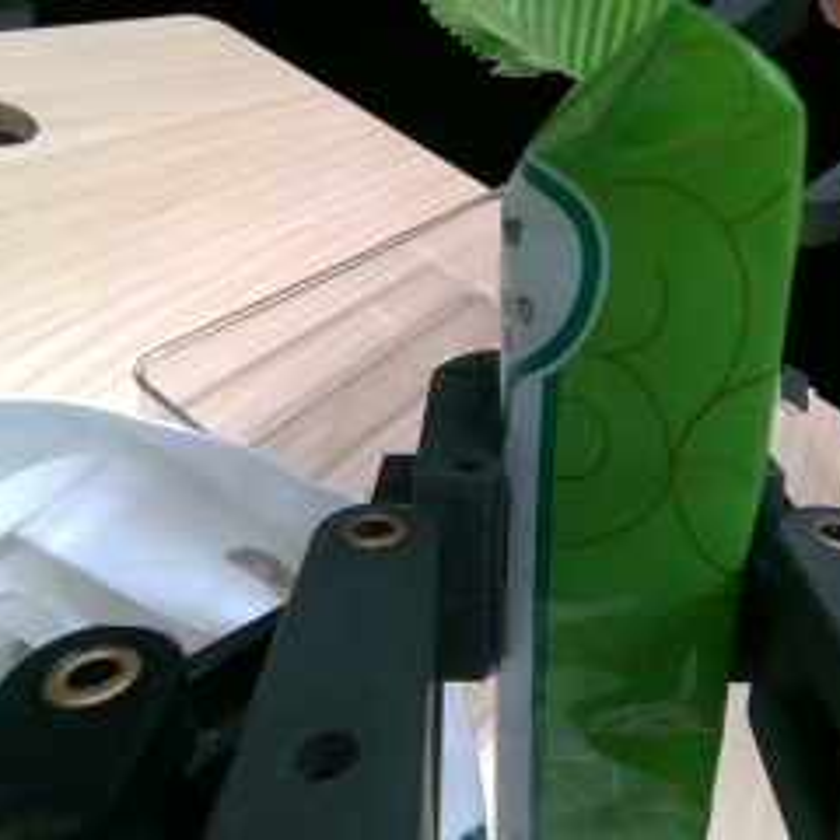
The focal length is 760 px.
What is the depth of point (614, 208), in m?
0.069
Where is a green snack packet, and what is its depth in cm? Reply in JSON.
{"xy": [656, 183], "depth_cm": 6.8}
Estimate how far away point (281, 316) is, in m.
0.386
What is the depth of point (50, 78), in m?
0.456
